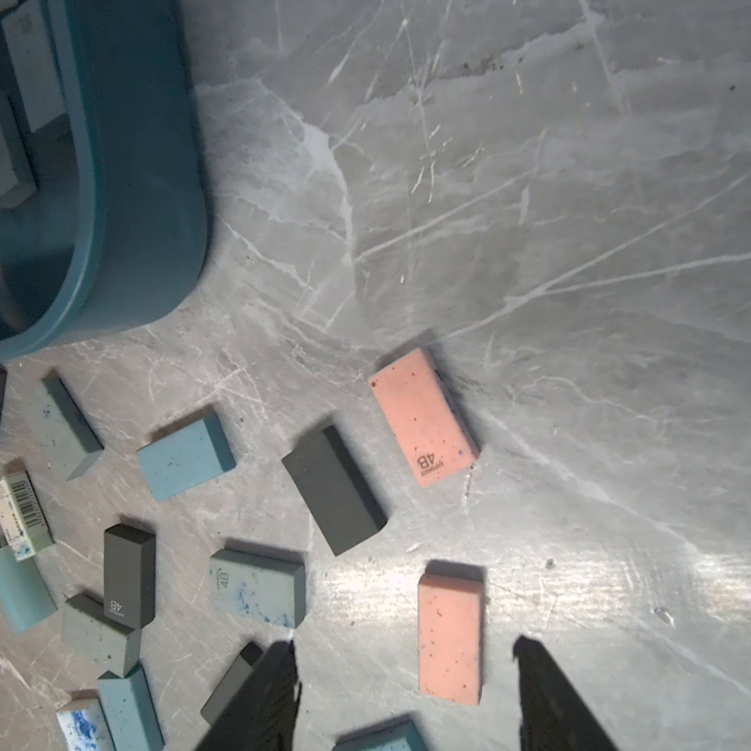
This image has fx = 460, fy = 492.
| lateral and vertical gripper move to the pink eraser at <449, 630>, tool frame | right by 16mm, then down by 66mm |
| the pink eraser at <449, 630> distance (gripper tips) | 92mm |
